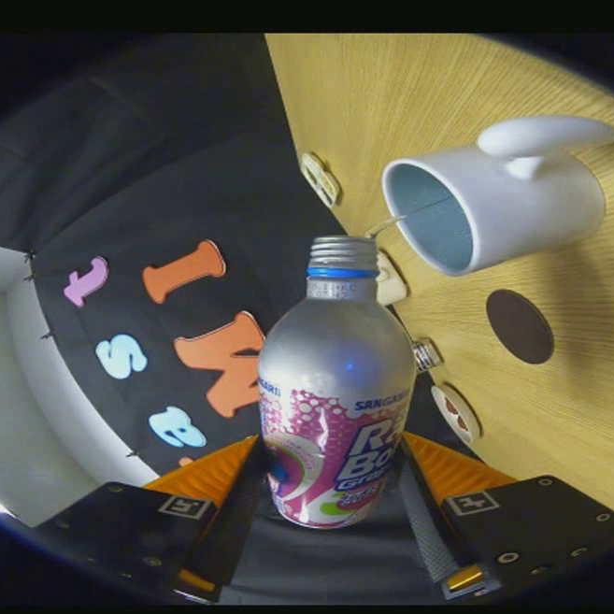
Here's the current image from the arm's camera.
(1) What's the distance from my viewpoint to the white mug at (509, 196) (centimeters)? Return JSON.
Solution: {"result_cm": 7.2}
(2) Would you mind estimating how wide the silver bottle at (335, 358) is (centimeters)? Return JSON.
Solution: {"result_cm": 5.6}
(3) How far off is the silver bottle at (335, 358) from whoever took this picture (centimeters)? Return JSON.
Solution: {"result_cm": 9.7}
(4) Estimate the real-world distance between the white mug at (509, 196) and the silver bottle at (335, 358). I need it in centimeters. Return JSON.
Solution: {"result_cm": 8.2}
